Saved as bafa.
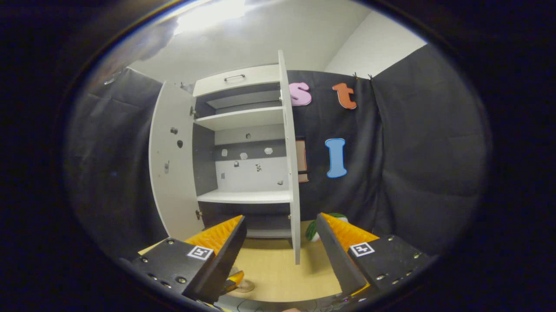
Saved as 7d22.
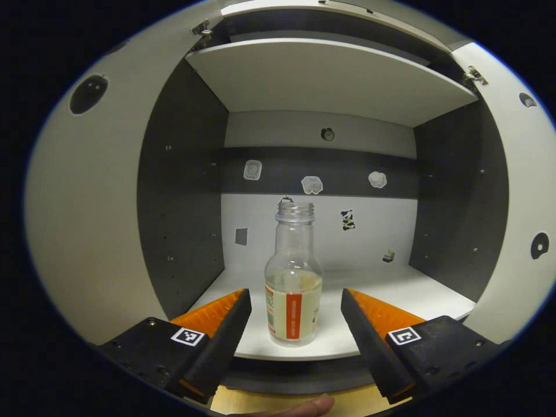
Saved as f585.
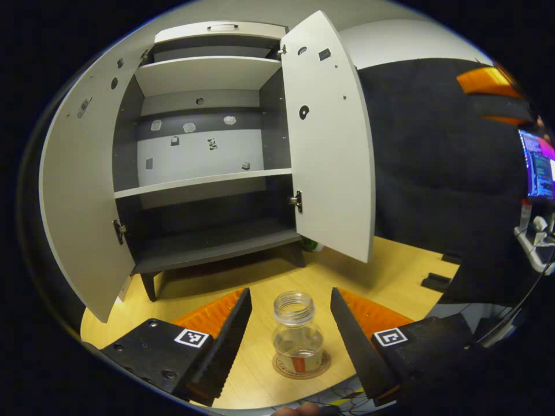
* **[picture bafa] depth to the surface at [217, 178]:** 86.1 centimetres
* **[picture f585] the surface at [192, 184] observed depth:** 37.3 centimetres
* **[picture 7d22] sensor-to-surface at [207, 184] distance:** 32.2 centimetres
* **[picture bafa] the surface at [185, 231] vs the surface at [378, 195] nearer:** The surface at [185, 231]
